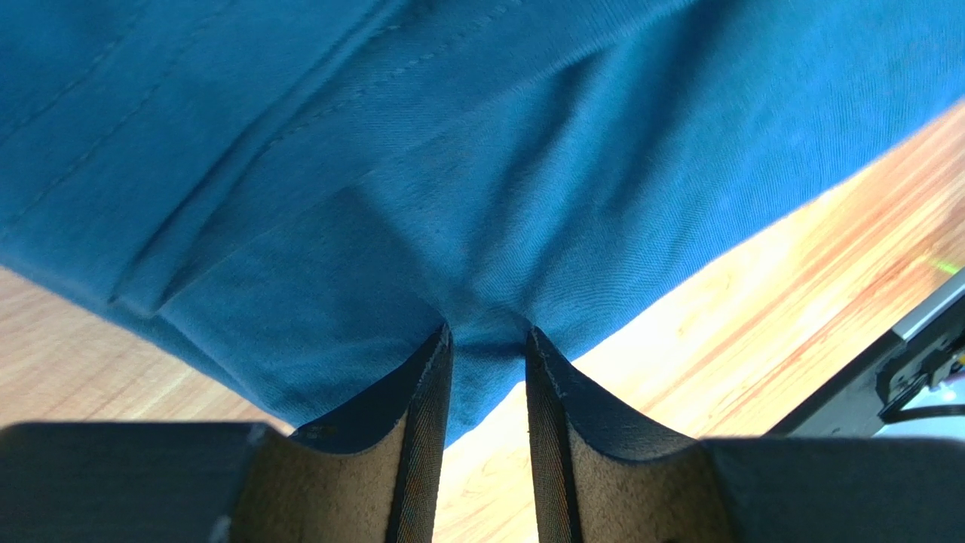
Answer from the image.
The z-distance from the camera to the teal cloth at pixel (x=453, y=170) is 5.0 inches.
For the fingers to line up with the teal cloth at pixel (x=453, y=170), the hand should shift 0.3 inches to the left.
